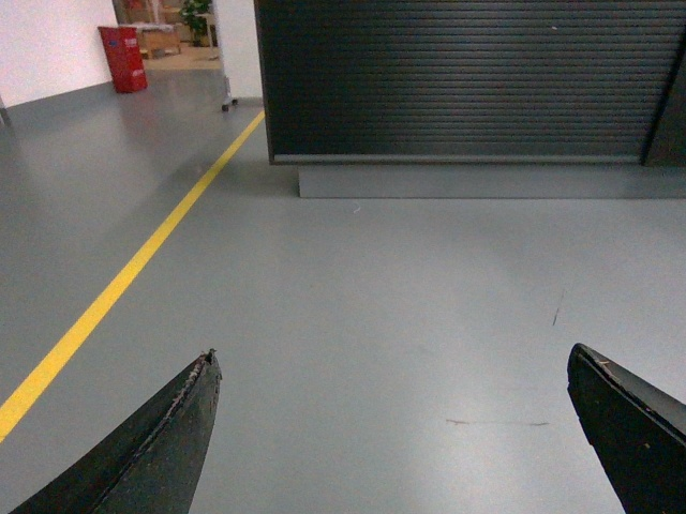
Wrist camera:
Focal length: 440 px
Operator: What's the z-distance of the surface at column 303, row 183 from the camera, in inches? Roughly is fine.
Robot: ~63 in
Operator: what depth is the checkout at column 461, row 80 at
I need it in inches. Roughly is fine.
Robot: ~55 in
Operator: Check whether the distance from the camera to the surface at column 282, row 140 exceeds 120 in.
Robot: Nope
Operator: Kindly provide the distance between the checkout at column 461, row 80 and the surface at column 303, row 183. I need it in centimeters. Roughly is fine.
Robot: ~65 cm
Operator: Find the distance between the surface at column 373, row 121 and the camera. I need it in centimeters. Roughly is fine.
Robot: ~145 cm
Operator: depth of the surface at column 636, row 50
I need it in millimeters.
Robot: ~1357 mm
